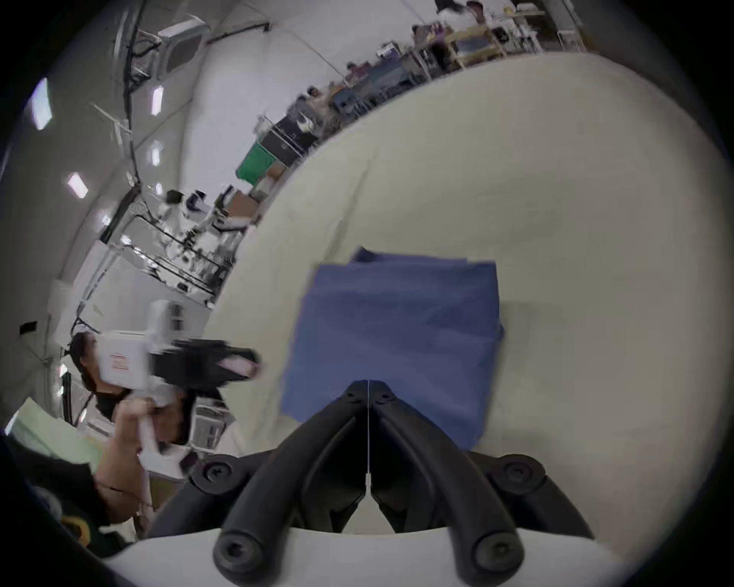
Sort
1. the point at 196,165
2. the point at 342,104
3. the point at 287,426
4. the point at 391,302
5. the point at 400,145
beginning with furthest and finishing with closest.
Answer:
1. the point at 196,165
2. the point at 342,104
3. the point at 400,145
4. the point at 287,426
5. the point at 391,302

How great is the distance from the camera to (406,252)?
26.5 centimetres

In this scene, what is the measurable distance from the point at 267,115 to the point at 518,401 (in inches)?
339.53

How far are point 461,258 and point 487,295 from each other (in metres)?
0.060

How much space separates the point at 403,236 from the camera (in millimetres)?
282

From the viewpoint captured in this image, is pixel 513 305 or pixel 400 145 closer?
pixel 513 305

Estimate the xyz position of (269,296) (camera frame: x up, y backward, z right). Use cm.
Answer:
(-0.6, -49.5, -23.5)

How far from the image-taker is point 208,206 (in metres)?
1.911

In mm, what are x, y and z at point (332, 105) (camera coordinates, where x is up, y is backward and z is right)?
(3275, -2824, -598)

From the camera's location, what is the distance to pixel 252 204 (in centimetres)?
600.2

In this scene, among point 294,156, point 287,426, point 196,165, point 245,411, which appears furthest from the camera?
point 196,165

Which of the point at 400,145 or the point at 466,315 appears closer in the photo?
the point at 466,315

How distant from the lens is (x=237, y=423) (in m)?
0.350

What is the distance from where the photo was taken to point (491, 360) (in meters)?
0.139

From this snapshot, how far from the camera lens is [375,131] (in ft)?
2.057

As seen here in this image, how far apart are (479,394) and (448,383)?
0.026 metres

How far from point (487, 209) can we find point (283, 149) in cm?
572.6

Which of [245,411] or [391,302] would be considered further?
[245,411]

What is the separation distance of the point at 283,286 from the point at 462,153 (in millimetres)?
441

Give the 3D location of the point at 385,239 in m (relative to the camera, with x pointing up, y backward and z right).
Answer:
(0.078, -0.302, 0.027)

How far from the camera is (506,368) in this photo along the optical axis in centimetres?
13.7

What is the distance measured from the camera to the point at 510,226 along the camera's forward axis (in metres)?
0.184
